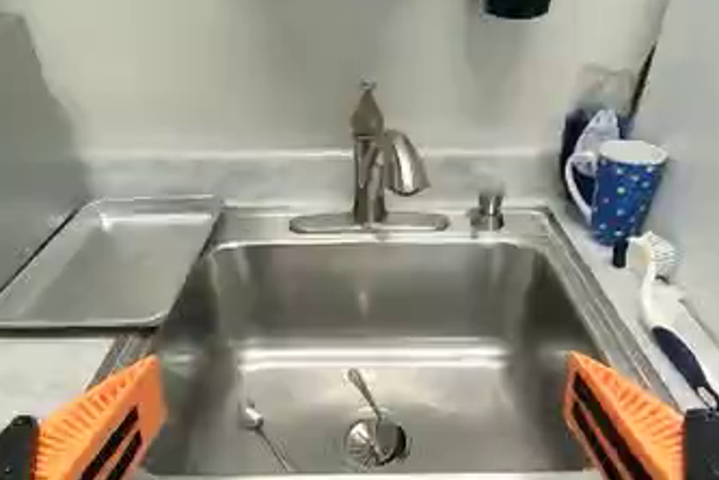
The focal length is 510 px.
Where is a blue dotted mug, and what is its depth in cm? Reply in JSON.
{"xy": [631, 165], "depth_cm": 65.5}
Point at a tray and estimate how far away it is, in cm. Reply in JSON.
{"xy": [113, 271], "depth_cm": 70.1}
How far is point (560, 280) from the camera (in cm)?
66.9
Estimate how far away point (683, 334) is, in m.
0.568
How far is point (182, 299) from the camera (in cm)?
64.2
